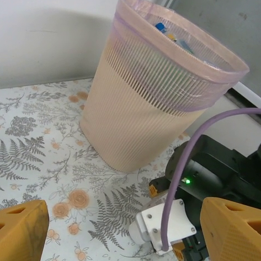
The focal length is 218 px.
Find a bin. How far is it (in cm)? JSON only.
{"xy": [145, 106], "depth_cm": 36.8}
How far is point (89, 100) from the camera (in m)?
0.482
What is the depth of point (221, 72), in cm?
31.6
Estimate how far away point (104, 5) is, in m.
0.626
